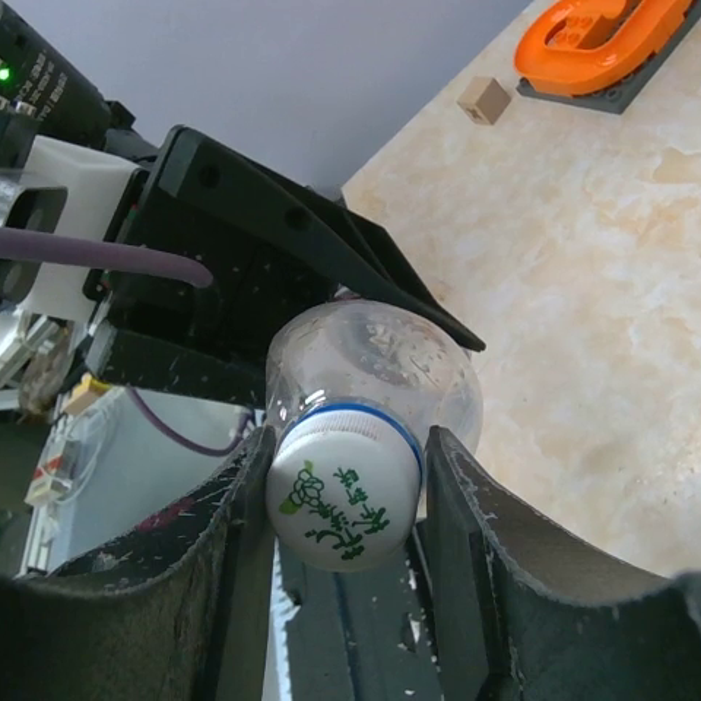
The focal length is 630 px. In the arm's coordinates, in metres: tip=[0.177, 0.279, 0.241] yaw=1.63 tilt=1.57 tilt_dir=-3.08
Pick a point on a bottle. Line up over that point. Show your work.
Bottle: at (370, 373)
Spot straight below the gripper: (686, 651)
Offset right in the picture ≈ -0.002 m
Offset up in the picture ≈ 0.027 m
Picture right, in the arm's axes = (cos(yaw), sin(yaw)) = (cos(1.63), sin(1.63)) = (-0.059, 0.998)
Picture up, in the arm's axes = (-sin(yaw), cos(yaw)) = (-0.998, -0.059)
Move = offset right × picture right + offset up × picture up = -0.002 × (-0.059, 0.998) + 0.027 × (-0.998, -0.059) = (-0.027, -0.004) m
New position = tip + move = (0.177, 0.279) + (-0.027, -0.004) = (0.150, 0.275) m
Distance to move = √((-0.027)² + (-0.004)²) = 0.027 m
Lined up before moving (within 0.02 m)? 0.027 ≥ 0.02, so no
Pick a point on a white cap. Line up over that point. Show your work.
White cap: at (343, 473)
Spot straight below the gripper: (686, 651)
Offset right in the picture ≈ 0.010 m, ignoring height (the point only appears left of the landing spot because of the viewpoint)
Offset up in the picture ≈ -0.018 m, ignoring height (the point only appears above the landing spot because of the viewpoint)
Picture right, in the arm's axes = (cos(yaw), sin(yaw)) = (cos(1.63), sin(1.63)) = (-0.059, 0.998)
Picture up, in the arm's axes = (-sin(yaw), cos(yaw)) = (-0.998, -0.059)
Move = offset right × picture right + offset up × picture up = 0.010 × (-0.059, 0.998) + (-0.018) × (-0.998, -0.059) = (0.017, 0.011) m
New position = tip + move = (0.177, 0.279) + (0.017, 0.011) = (0.194, 0.290) m
Distance to move = √(0.017² + 0.011²) = 0.02025 m
Lined up before moving (within 0.02 m)? 0.02025 ≥ 0.02, so no
